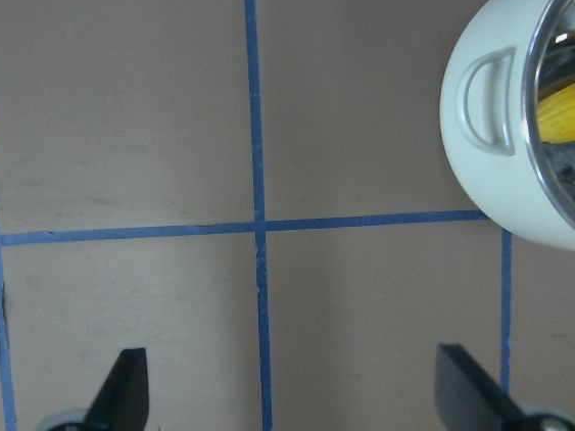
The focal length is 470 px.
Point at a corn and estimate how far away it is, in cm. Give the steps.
Location: (556, 111)
Endpoints: (556, 93), (556, 142)
Size in the image = 142 - 93 = 49 px
True size ≈ 4.0 cm
Distance from the camera = focal length * true size / size in the image = 470 * 4.0 / 49 = 38.4 cm
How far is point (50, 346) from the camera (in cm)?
43.7
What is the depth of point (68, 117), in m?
0.421
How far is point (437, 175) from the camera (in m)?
0.450
